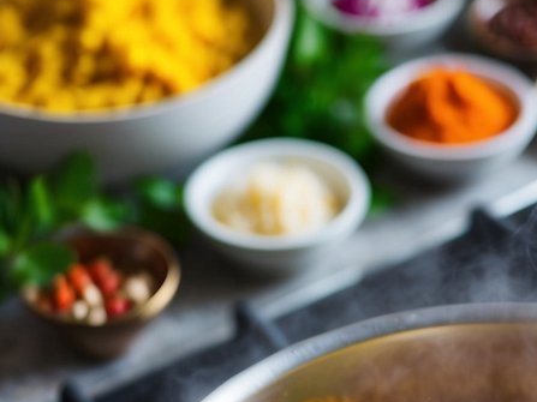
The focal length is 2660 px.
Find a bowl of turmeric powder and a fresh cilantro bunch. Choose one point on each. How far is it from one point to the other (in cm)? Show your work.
Bowl of turmeric powder: at (453, 115), depth ~ 125.4 cm
Fresh cilantro bunch: at (323, 89), depth ~ 127.1 cm
Difference in the image plane ~ 6.4 cm
Depth difference = 127.1 - 125.4 = 1.7 cm
Distance = sqrt(difference in the image plane**2 + depth difference**2) = sqrt(6.4**2 + 1.7**2) = 6.6 cm
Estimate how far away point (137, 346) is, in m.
1.19
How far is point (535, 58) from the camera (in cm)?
132.3
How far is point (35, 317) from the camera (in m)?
1.18
